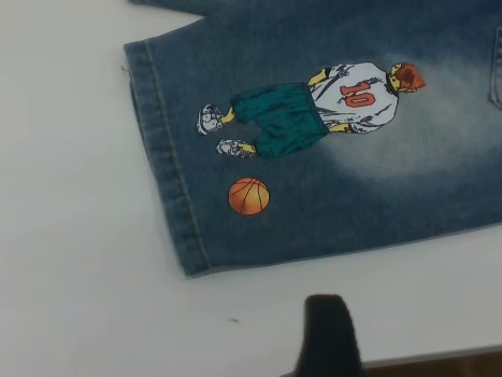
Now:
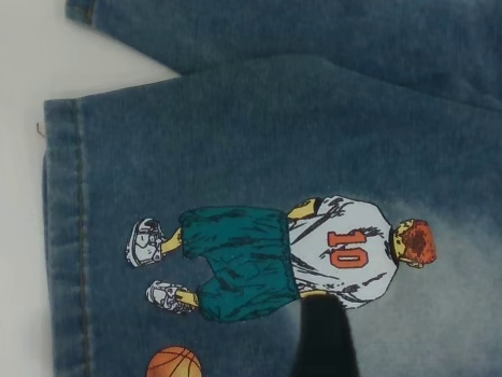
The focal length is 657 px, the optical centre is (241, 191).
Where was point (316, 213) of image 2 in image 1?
[328, 77]
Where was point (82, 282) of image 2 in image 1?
[170, 150]
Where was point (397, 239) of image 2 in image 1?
[392, 78]
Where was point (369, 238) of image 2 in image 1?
[372, 85]
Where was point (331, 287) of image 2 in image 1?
[351, 119]
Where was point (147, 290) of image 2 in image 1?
[217, 146]
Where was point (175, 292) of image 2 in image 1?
[237, 144]
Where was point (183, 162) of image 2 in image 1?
[224, 67]
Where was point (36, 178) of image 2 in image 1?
[126, 98]
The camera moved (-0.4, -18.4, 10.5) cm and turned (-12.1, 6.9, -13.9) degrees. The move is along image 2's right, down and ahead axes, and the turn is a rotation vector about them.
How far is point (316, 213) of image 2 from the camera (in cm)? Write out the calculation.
Match in image 1: (328, 77)
Lens distortion: small
Without the rotation = (328, 77) rotated by (12.1, -6.9, 13.9) degrees = (295, -54)
Shift in y = -54 − 213 = -267 px
Pixels from centre = -54 − 191 = -245 px
Depth = (focal length × move down − pixels from centre × move ahead) / shift = (657 × (-18.4) − (-245) × 10.5) / (-267) = (-12088.8 − (-2572.5)) / (-267) = -9516.3 / (-267) = 35.6 cm
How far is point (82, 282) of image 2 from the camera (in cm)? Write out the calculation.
Match in image 1: (170, 150)
Lens distortion: small
Without the rotation = (170, 150) rotated by (12.1, -6.9, 13.9) degrees = (115, -22)
Shift in y = -22 − 282 = -304 px
Pixels from centre = -22 − 191 = -213 px
Depth = (focal length × move down − pixels from centre × move ahead) / shift = (657 × (-18.4) − (-213) × 10.5) / (-304) = (-12088.8 − (-2236.5)) / (-304) = -9852.3 / (-304) = 32.4 cm
